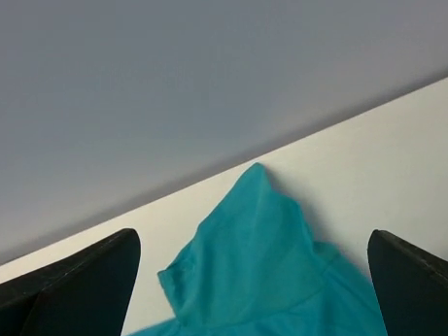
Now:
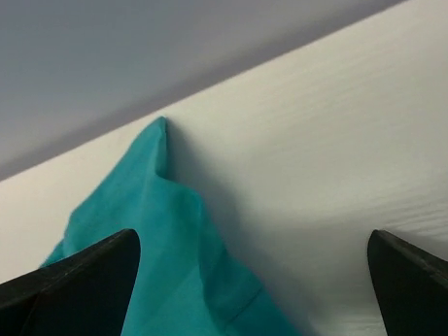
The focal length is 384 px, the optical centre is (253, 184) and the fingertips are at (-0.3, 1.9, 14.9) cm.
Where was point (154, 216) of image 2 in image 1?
[265, 219]
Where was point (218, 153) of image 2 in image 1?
[302, 181]
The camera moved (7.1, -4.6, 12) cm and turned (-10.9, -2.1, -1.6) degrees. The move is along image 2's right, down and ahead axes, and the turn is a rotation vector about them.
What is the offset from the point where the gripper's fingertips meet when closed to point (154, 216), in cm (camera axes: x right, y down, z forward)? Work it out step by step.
Match in image 1: (265, 219)
Lens distortion: small
With the camera's turn undone = (265, 219) rotated by (10.9, 2.1, 1.6) degrees = (279, 146)
Parallax in x = 279 - 154 = 125 px
Pixels from centre = 279 - 253 = 26 px
Depth = (focal length * move right - pixels from centre * move ahead) / parallax = (384 * 7.1 - 26 * 12) / 125 = (2726.4 - 312) / 125 = 2414.4 / 125 = 19.3 cm
Right of the camera = (x - centre x) * depth / focal length = (154 - 253) * 19.3 / 384 = -5.0 cm
Down from the camera = (y - centre y) * depth / focal length = (216 - 184) * 19.3 / 384 = 1.6 cm
From the fingertips = (right, down, depth) - fingertips = (-5.0, 1.6, 19.3) - (-0.3, 1.9, 14.9) = (-4.7, -0.3, 4.4) cm
Would closing now pinch that exact spot? no
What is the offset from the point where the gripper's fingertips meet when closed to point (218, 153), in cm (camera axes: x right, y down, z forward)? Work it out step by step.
Match in image 1: (302, 181)
Lens distortion: small
With the camera's turn undone = (302, 181) rotated by (10.9, 2.1, 1.6) degrees = (319, 108)
Parallax in x = 319 - 218 = 101 px
Pixels from centre = 319 - 253 = 66 px
Depth = (focal length * move right - pixels from centre * move ahead) / parallax = (384 * 7.1 - 66 * 12) / 101 = (2726.4 - 792) / 101 = 1934.4 / 101 = 19.2 cm
Right of the camera = (x - centre x) * depth / focal length = (218 - 253) * 19.2 / 384 = -1.8 cm
Down from the camera = (y - centre y) * depth / focal length = (153 - 184) * 19.2 / 384 = -1.5 cm
From the fingertips = (right, down, depth) - fingertips = (-1.8, -1.5, 19.2) - (-0.3, 1.9, 14.9) = (-1.5, -3.4, 4.3) cm
Would closing now pinch that exact spot? no
